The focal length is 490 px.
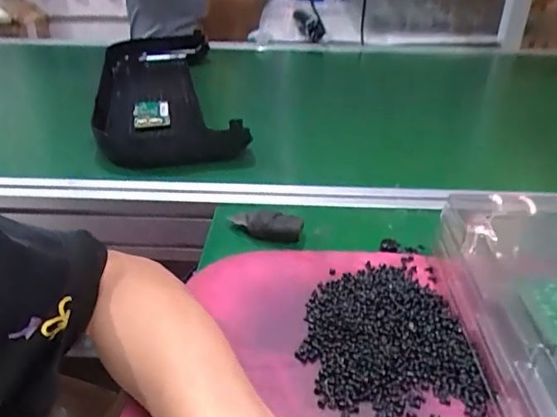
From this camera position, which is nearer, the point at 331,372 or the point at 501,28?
the point at 331,372

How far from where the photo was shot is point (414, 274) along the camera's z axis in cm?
40.2

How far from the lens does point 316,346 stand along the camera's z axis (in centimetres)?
33.5

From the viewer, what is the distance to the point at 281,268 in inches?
16.16

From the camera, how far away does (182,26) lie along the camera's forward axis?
1398 millimetres

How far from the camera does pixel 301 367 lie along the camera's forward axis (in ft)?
1.064

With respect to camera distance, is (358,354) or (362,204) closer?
(358,354)

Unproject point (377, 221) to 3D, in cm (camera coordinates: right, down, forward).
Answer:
(9.9, 1.3, 49.2)

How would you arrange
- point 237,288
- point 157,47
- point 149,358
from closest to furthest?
point 149,358 → point 237,288 → point 157,47

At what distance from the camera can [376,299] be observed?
356 millimetres

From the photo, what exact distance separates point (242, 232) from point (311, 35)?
74.7 centimetres

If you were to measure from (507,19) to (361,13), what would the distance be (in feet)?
0.954

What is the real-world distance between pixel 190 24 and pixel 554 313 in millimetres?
1284

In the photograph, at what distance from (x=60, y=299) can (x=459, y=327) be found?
26.0 centimetres

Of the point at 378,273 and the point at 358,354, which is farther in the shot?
the point at 378,273

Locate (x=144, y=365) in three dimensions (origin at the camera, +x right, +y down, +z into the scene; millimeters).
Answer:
(-72, 84, 263)

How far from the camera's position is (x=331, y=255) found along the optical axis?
1.383 ft

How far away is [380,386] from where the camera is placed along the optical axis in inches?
12.09

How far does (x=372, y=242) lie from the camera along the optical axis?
445 mm

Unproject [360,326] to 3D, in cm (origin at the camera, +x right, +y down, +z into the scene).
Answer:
(5.7, 8.1, 33.8)

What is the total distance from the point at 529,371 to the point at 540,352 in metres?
0.012

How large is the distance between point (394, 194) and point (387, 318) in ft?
0.694

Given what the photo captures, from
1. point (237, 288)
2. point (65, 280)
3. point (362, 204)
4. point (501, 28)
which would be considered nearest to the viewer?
point (65, 280)
